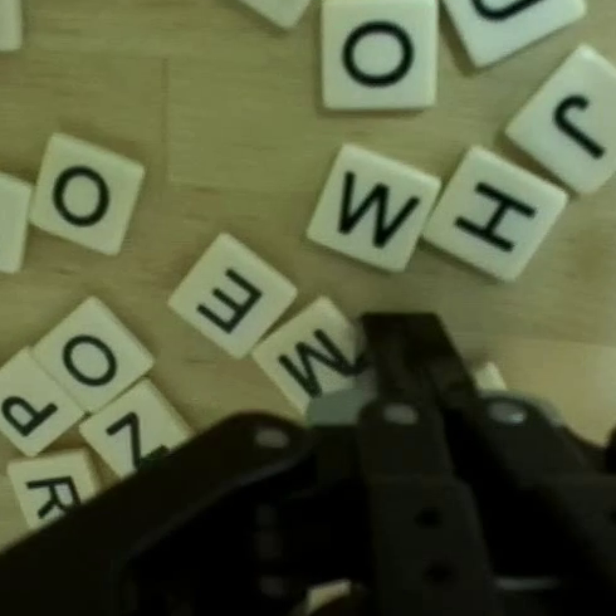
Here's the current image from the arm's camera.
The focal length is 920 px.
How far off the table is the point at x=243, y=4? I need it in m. 0.000 meters.
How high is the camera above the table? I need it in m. 0.163 meters.
